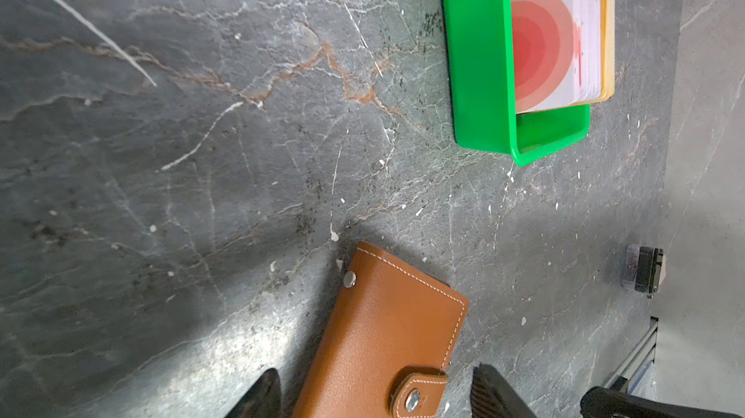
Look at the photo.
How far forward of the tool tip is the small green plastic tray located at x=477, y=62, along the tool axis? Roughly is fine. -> around 105 mm
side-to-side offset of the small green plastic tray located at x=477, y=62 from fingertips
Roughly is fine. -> 49 mm right
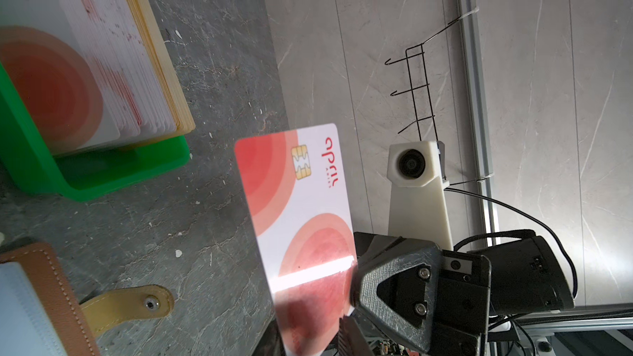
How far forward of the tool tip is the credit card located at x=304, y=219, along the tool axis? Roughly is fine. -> around 17 mm
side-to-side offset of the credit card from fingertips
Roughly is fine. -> 2 mm left
